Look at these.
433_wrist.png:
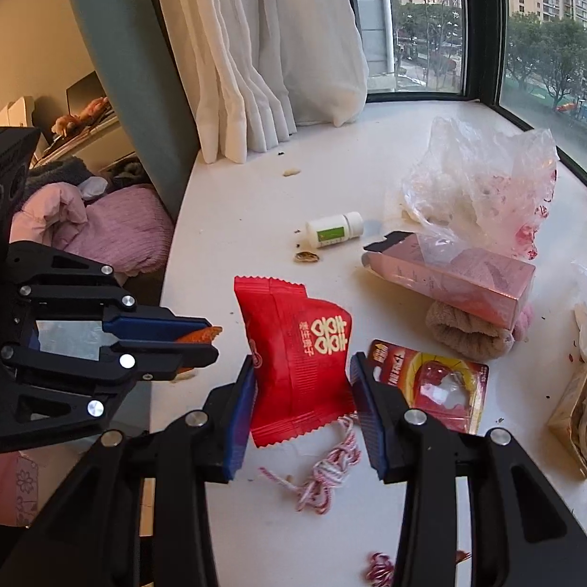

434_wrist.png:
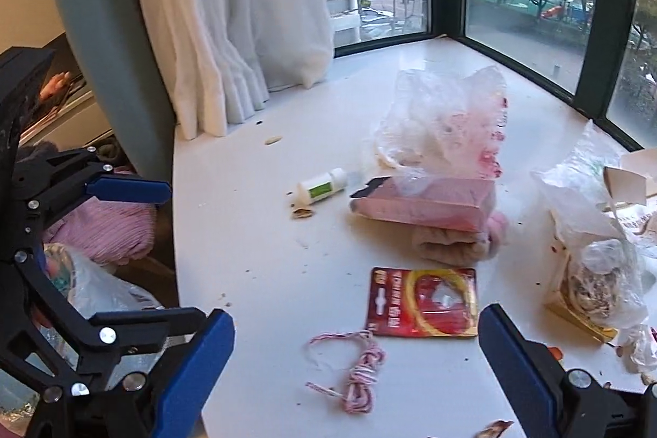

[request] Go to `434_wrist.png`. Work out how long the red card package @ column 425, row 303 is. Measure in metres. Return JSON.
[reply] {"result_m": 0.12}
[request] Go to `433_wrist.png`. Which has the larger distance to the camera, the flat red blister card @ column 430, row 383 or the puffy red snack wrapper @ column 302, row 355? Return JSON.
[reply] {"result": "flat red blister card"}
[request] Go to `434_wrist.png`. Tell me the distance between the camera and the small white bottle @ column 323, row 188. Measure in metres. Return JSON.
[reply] {"result_m": 0.43}
